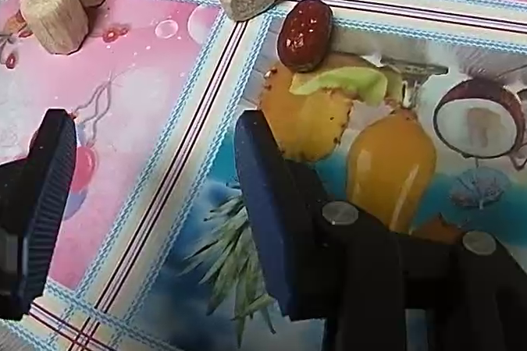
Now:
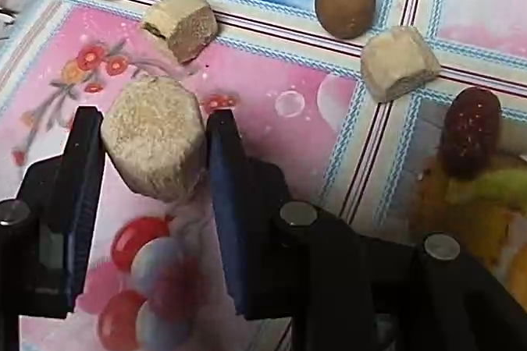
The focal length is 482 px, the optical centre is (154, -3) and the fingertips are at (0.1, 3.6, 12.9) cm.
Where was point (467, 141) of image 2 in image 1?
[298, 41]
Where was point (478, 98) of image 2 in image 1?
[310, 9]
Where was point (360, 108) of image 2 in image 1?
[221, 28]
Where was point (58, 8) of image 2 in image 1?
out of view
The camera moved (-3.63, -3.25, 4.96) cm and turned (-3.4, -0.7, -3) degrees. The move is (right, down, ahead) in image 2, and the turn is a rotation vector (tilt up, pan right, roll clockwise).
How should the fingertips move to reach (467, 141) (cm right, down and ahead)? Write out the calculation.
Same point in image 1: (298, 41)
Lens distortion: too large to triangulate
Depth by eye: about 10.7 cm
Right of the camera: about 8.6 cm
Down from the camera: about 3.9 cm
Offset = (right, down, depth) - fingertips = (8.6, 3.9, 10.7) - (0.1, 3.6, 12.9) = (8.5, 0.3, -2.2) cm
If I closed now, would that point be between the fingertips? no
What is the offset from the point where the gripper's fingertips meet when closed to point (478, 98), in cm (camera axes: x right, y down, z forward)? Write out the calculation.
Same point in image 1: (310, 9)
Lens distortion: too large to triangulate
Depth by eye: about 11.1 cm
Right of the camera: about 9.1 cm
Down from the camera: about 2.9 cm
Offset = (right, down, depth) - fingertips = (9.1, 2.9, 11.1) - (0.1, 3.6, 12.9) = (9.0, -0.7, -1.8) cm
If I closed now, would that point be between the fingertips? no
